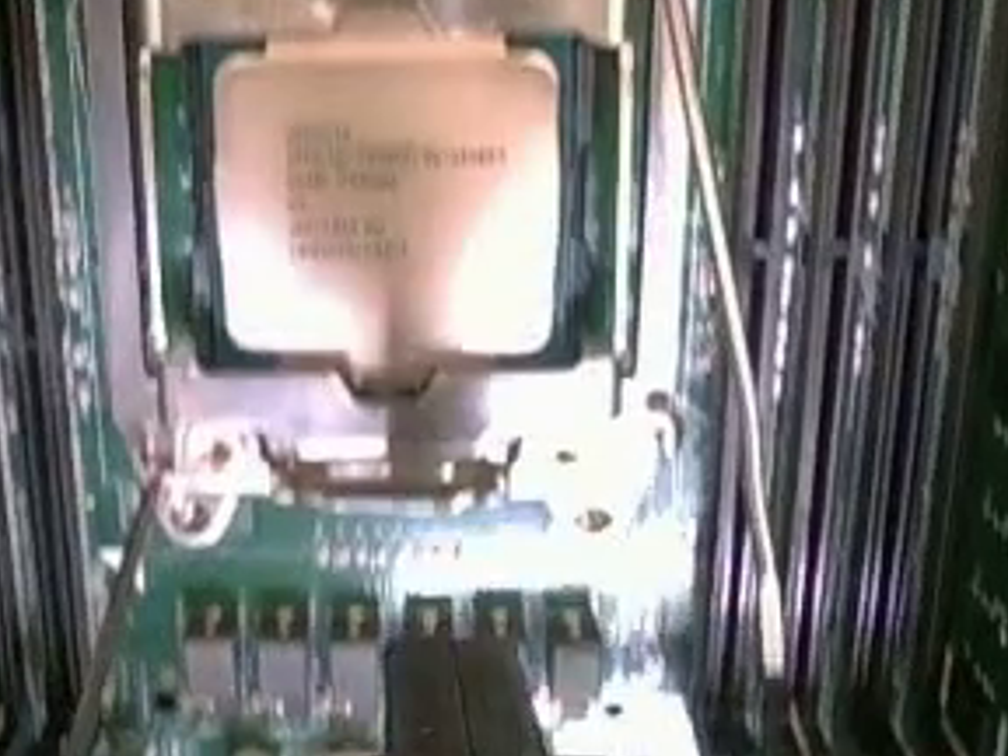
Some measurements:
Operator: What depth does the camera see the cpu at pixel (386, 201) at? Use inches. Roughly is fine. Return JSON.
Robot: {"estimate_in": 7}
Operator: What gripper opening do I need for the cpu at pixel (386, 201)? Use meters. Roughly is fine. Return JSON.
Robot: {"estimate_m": 0.04}
